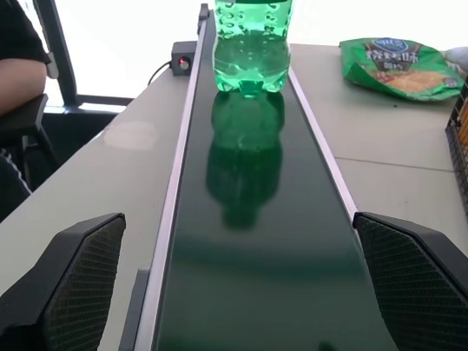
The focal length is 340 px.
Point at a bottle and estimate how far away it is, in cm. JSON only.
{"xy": [252, 33], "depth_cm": 24.8}
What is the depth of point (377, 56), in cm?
48.2
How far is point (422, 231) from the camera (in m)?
0.077
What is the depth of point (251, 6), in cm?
23.3
